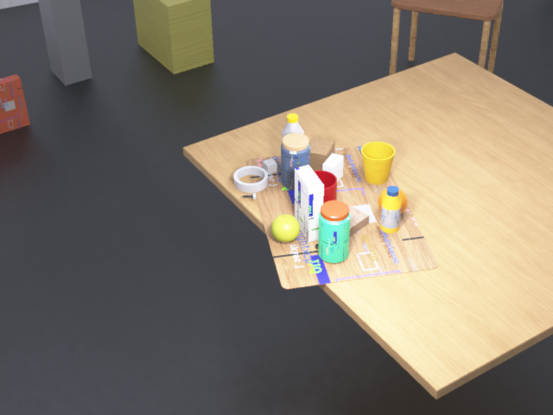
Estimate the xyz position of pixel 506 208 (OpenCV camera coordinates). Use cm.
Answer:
(60.5, 0.3, 234.2)

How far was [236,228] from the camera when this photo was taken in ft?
10.731

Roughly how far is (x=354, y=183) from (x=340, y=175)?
4.6 centimetres

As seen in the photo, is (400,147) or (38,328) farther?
(38,328)

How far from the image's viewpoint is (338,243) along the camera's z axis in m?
2.132

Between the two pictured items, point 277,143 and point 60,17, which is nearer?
point 277,143

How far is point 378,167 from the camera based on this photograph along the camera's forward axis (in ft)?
7.835

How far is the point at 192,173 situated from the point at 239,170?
1129mm

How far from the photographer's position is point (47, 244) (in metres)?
3.215

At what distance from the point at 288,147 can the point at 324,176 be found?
0.124m

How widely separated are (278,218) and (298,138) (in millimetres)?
260

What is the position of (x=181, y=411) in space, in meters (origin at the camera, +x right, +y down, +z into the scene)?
(-0.275, 0.592, 2.591)

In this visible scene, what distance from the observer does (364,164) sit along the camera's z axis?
2.416 meters

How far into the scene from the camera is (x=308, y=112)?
2747mm

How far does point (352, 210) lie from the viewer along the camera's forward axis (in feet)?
7.537

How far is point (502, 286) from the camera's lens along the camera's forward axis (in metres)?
2.101

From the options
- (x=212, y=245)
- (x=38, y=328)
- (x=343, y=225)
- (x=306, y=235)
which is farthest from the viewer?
(x=212, y=245)
